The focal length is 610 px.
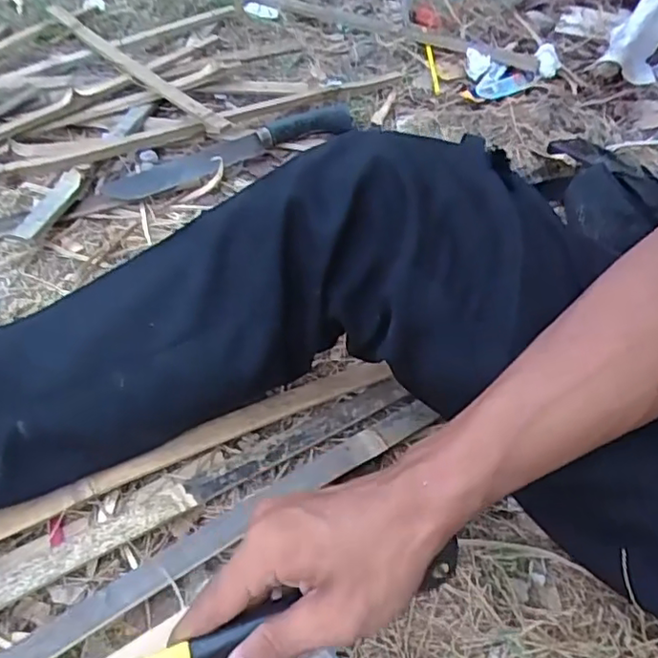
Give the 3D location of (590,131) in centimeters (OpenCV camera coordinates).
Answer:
(32.8, -24.8, 76.8)

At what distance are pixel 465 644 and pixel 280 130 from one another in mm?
544

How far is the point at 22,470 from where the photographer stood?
373mm

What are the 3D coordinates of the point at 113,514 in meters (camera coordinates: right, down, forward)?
(-0.145, 0.125, 0.411)

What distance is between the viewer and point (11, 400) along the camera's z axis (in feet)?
1.23

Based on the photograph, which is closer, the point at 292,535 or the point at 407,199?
the point at 292,535

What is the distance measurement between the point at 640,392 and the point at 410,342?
12.9cm

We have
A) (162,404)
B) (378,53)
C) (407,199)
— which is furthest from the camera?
(378,53)

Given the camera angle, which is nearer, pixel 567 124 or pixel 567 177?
pixel 567 177

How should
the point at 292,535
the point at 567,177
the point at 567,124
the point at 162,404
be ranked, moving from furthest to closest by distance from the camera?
the point at 567,124 > the point at 567,177 > the point at 162,404 > the point at 292,535

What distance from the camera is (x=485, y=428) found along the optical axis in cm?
29.2

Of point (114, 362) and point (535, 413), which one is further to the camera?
point (114, 362)

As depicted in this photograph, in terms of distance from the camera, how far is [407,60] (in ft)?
2.75

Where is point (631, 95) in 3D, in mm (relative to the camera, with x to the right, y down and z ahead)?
(403, -312, 818)

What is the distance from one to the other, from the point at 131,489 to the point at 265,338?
14.8 cm

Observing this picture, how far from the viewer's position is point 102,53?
771 millimetres

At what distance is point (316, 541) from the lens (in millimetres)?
272

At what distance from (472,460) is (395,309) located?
0.11m

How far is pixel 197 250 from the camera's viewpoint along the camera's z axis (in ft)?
1.30

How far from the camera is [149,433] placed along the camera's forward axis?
0.40 metres

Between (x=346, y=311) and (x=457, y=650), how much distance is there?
21.4 centimetres

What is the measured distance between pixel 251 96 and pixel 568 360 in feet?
1.96

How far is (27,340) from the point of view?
0.40 meters
